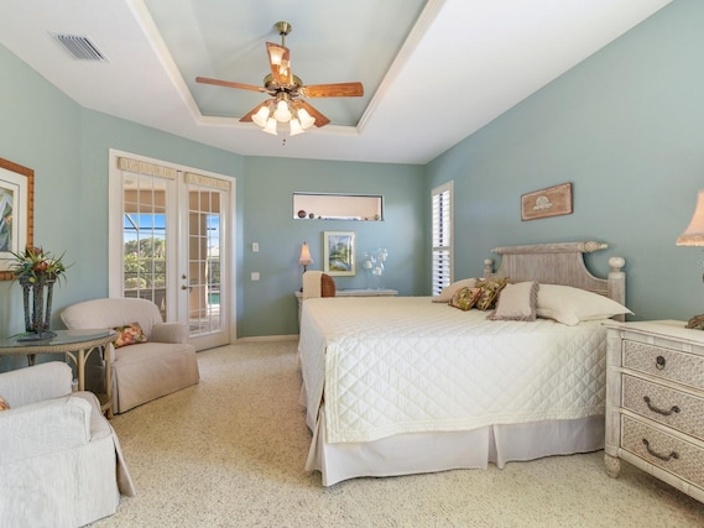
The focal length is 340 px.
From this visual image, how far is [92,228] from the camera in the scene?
3433 millimetres

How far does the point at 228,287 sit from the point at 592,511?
4337 mm

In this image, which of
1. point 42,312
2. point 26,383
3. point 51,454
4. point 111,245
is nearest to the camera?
point 51,454

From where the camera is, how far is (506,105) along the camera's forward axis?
3330 mm

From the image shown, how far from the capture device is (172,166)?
13.4ft

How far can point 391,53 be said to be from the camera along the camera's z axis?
2.92m

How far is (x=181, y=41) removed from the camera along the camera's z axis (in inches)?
110

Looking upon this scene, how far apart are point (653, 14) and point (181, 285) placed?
488 centimetres

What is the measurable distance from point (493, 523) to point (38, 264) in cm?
313

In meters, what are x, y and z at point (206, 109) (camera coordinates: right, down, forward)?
(-1.66, -1.76, 3.84)

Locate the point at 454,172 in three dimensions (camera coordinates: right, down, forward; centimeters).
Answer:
(135, -120, 448)

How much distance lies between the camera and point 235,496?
5.63 ft

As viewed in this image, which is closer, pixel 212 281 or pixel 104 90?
pixel 104 90

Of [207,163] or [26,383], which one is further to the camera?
[207,163]

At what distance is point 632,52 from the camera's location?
7.36 ft

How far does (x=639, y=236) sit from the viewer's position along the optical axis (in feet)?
7.38

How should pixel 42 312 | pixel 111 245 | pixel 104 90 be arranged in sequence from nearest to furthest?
pixel 42 312
pixel 104 90
pixel 111 245

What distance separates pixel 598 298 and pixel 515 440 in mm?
1047

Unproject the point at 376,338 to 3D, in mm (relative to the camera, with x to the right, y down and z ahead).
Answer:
(132, 397, 1815)

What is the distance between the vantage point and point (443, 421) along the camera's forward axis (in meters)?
1.83

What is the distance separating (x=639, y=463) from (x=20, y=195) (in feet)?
14.0

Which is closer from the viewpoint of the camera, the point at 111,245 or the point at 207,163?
the point at 111,245

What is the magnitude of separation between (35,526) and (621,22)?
4.11 meters
